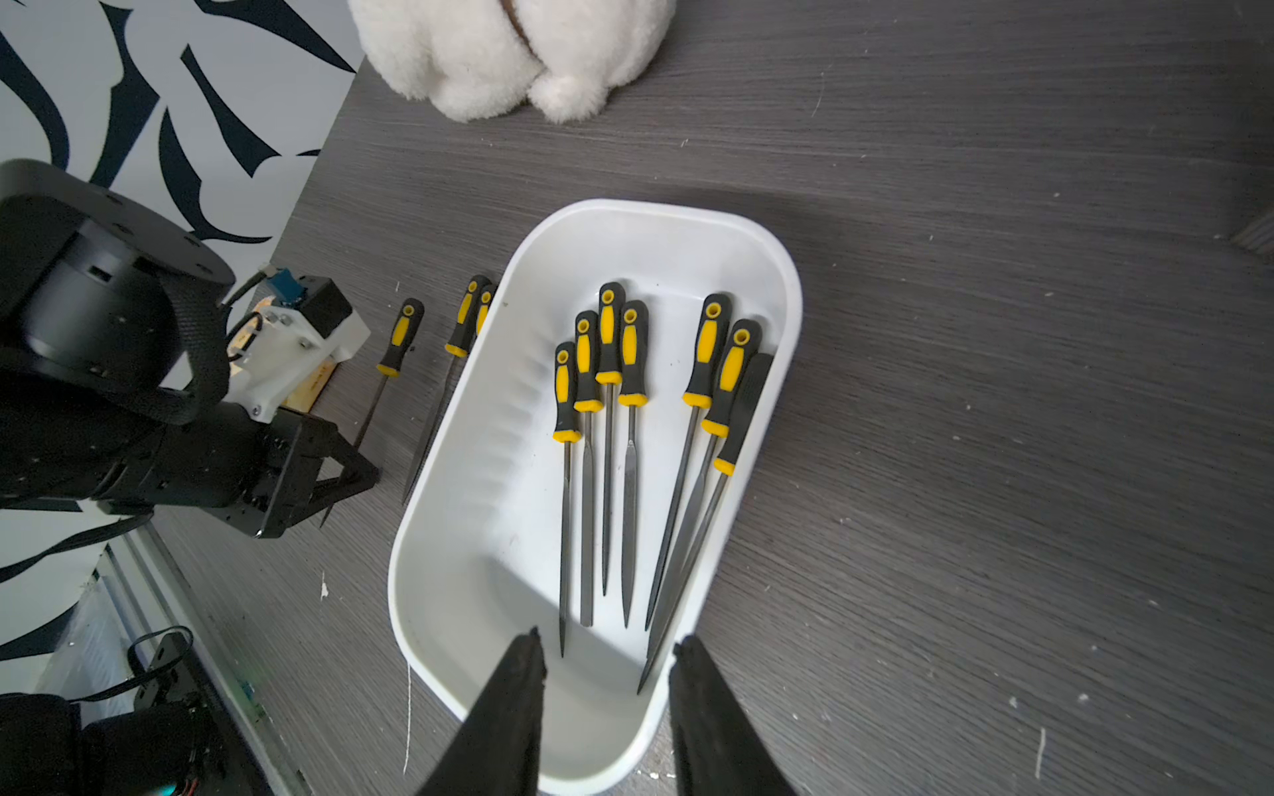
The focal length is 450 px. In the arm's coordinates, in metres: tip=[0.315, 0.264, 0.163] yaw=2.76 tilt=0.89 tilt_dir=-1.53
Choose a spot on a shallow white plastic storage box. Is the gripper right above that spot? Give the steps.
Shallow white plastic storage box: at (496, 442)
Spot straight below the gripper: (751, 604)
Error right in the image ≈ -0.138 m
Error up in the image ≈ 0.084 m
Image right, in the arm's axes = (cos(yaw), sin(yaw)) = (cos(2.76), sin(2.76)) = (-0.928, 0.372)
Image up, in the arm's axes = (-sin(yaw), cos(yaw)) = (-0.372, -0.928)
Move = error right × image right + error up × image up = -0.138 × (-0.928, 0.372) + 0.084 × (-0.372, -0.928) = (0.097, -0.129) m
New position = tip + move = (0.315, 0.264) + (0.097, -0.129) = (0.412, 0.135) m
Distance to move = √(0.097² + (-0.129)²) = 0.161 m
Lined up (within 0.02 m)? 0.161 ≥ 0.02, so no
